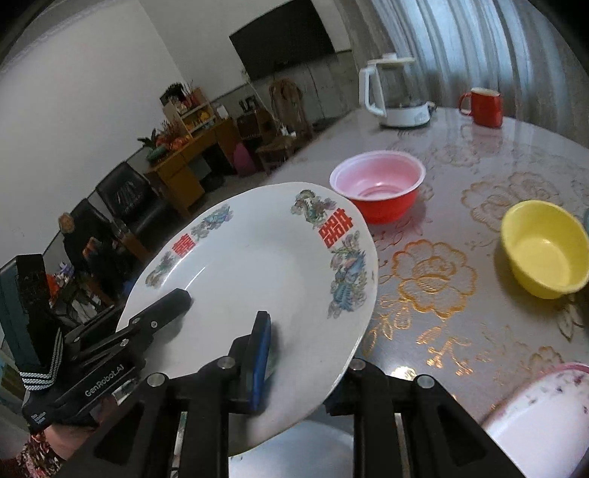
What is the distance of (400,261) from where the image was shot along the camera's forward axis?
0.204 m

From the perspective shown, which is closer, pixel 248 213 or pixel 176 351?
pixel 176 351

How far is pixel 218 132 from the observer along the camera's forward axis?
8.075ft

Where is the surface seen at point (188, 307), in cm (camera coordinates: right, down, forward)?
(-8.4, 5.3, 16.4)

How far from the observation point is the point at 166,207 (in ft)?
7.119

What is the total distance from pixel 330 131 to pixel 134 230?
2213 millimetres

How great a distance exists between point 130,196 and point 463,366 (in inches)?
112.16

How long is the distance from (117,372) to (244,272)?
0.117 metres

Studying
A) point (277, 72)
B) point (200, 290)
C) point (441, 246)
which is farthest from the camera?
point (277, 72)

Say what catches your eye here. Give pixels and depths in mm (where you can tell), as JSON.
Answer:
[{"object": "table", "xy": [465, 175], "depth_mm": 257}, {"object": "red bowl", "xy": [378, 194]}, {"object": "white plate", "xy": [258, 281], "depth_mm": 159}, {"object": "red mug", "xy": [484, 106]}, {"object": "yellow bowl", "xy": [545, 254]}, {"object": "white kettle", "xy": [394, 92], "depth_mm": 407}]

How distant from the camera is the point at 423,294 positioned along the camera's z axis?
171mm

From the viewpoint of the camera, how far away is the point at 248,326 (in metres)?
0.137

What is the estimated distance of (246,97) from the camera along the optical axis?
2138mm

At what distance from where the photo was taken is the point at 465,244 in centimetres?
18.6

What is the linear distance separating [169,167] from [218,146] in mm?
666

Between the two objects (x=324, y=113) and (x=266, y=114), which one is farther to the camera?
(x=266, y=114)

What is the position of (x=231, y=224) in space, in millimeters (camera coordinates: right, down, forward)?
(-54, -13, 194)

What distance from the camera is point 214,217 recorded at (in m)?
0.201
